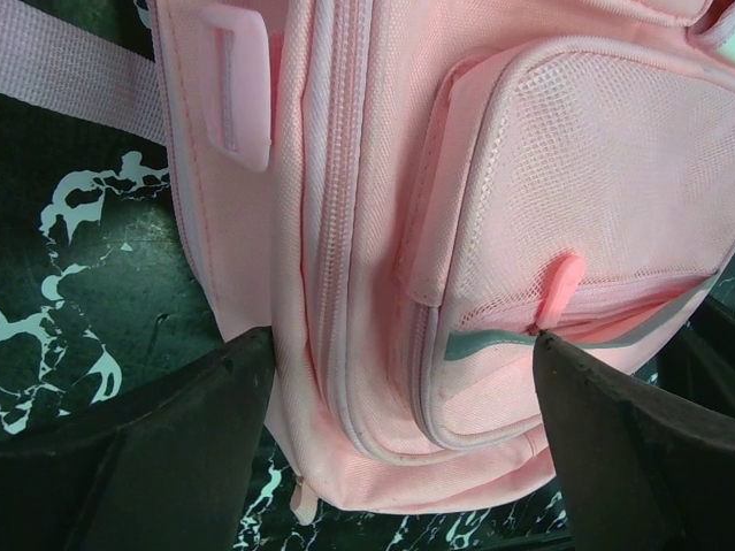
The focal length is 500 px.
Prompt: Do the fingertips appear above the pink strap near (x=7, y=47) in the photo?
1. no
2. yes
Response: 1.

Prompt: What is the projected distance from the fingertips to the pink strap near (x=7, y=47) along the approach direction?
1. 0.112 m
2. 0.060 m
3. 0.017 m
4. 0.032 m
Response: 2.

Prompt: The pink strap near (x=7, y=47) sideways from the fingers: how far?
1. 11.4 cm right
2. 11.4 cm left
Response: 2.

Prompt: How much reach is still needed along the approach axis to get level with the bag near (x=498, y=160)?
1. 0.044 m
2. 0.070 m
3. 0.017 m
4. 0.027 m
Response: 4.

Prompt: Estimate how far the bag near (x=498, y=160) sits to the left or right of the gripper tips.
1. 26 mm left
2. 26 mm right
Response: 2.

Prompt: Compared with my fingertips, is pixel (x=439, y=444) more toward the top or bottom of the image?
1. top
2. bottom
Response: 2.

